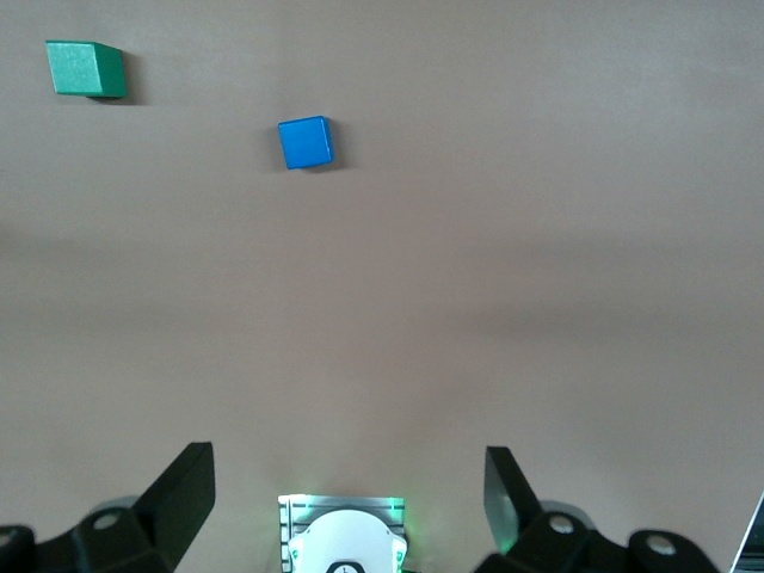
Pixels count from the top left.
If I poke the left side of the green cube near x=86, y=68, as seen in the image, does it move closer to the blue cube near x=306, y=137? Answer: Yes.
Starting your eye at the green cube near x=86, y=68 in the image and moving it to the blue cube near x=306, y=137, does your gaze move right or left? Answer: Right.
